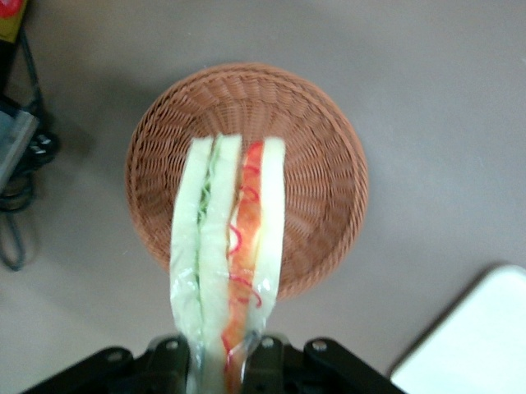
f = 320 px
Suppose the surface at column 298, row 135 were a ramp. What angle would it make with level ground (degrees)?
8

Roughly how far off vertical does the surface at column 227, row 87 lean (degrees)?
35

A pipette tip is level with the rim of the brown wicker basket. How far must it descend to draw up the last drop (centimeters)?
4

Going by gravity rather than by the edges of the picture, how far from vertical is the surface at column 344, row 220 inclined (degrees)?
26

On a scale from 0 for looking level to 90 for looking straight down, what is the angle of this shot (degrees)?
75

